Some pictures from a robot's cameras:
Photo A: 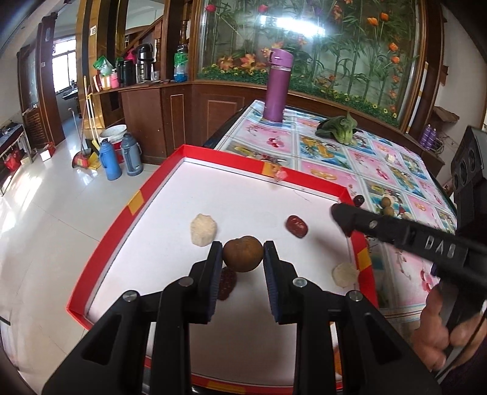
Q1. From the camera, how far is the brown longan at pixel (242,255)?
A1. 4.3in.

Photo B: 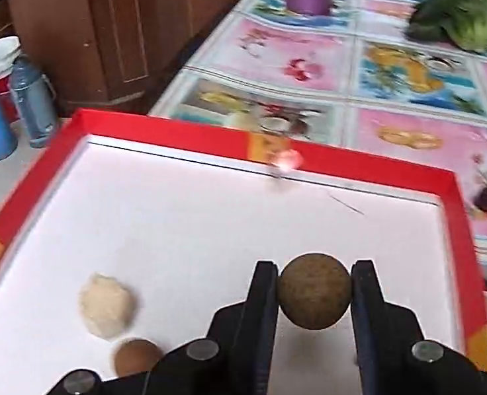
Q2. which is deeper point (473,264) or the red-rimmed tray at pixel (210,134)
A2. The red-rimmed tray at pixel (210,134).

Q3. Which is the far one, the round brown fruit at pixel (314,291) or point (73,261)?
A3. Point (73,261).

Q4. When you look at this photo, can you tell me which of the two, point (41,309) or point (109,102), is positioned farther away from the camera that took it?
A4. Point (109,102).

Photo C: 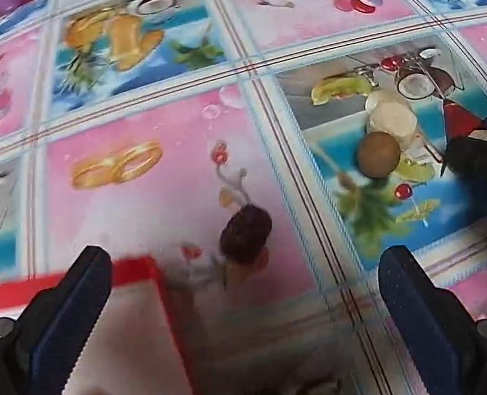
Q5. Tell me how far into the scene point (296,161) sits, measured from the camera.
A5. 7.4in.

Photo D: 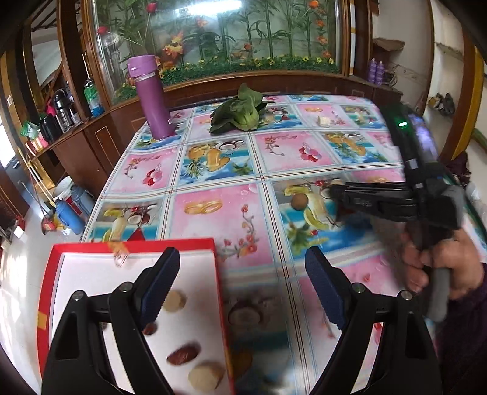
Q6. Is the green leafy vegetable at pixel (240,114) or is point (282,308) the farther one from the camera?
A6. The green leafy vegetable at pixel (240,114).

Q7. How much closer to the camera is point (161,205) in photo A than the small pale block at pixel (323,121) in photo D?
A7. 6.8in.

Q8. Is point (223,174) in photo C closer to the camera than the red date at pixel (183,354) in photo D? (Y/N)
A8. N.

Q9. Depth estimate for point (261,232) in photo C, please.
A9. 6.4in.

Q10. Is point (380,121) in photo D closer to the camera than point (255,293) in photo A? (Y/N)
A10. N.

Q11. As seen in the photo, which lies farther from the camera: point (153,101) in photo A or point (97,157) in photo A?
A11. Point (97,157) in photo A.

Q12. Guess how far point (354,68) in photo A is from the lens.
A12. 37.4in.

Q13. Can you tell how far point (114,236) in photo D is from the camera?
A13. 8.9in.

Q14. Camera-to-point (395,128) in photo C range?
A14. 6.9in.

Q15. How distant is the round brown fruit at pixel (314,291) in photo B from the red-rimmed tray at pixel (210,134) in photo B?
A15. 6.7in.

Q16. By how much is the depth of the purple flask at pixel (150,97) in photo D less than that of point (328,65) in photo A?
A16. 25.7in.

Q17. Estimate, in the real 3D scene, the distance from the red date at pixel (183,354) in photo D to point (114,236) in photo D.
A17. 7.6in.

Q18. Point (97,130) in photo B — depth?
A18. 10.9in.

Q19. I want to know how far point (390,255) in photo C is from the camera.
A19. 4.2in.

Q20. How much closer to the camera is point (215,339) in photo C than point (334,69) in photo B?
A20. 9.1in.

